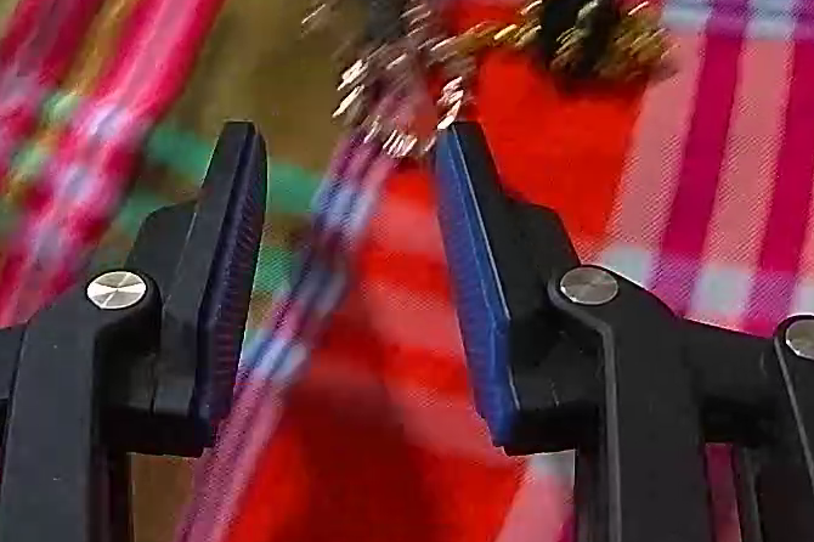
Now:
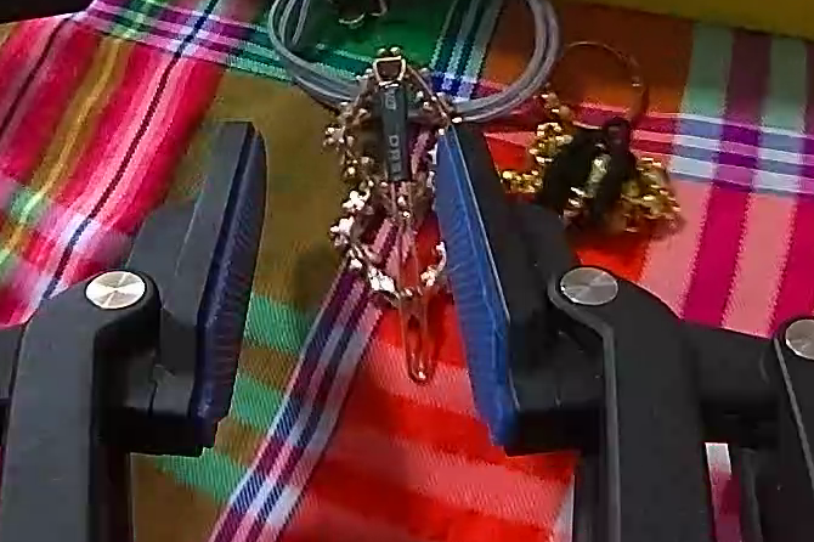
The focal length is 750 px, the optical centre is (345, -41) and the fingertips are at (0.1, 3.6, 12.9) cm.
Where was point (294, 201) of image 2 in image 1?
[305, 71]
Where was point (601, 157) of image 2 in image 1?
[594, 0]
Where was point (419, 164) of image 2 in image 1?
[421, 35]
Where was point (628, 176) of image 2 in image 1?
[621, 20]
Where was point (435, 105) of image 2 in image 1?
out of view
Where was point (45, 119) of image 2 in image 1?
[77, 28]
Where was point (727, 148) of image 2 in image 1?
out of view
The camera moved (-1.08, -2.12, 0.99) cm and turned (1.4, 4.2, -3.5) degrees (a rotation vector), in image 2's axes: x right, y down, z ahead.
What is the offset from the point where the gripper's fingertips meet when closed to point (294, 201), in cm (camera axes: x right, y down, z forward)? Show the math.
Same point in image 1: (305, 71)
Lens distortion: small
Corrected for the turn = (305, 71) rotated by (-1.4, -4.2, 3.5) degrees = (242, 86)
Shift in y = 86 - 201 = -115 px
Pixels from centre = 86 - (-41) = 127 px
Depth = (focal length * move down - pixels from centre * move ahead) / shift = (750 * (-2.12) - 127 * 0.99) / (-115) = (-1590 - 125.73) / (-115) = -1715.73 / (-115) = 14.9 cm
Right of the camera: about -1.0 cm
Down from the camera: about 5.0 cm
Offset = (right, down, depth) - fingertips = (-1.0, 5.0, 14.9) - (0.1, 3.6, 12.9) = (-1.1, 1.4, 2.0) cm
Would the fingertips close on that exact spot? no
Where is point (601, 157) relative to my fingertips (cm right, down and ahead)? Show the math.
Same point in image 1: (594, 0)
Lens distortion: too large to triangulate
Depth: about 12.0 cm
Right of the camera: about 4.4 cm
Down from the camera: about 3.4 cm
Offset = (right, down, depth) - fingertips = (4.4, 3.4, 12.0) - (0.1, 3.6, 12.9) = (4.3, -0.2, -0.9) cm
Would the fingertips close on that exact spot? maybe
